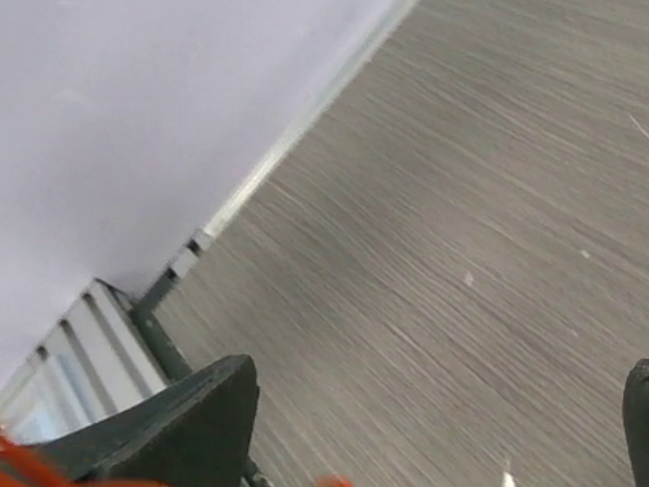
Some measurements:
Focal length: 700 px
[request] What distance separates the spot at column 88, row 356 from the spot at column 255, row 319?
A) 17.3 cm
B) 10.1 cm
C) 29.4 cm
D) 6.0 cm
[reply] A)
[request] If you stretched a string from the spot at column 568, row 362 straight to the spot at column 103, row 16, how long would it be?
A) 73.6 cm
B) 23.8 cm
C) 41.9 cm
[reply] C)
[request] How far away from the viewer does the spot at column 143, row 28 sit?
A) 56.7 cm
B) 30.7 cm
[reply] A)
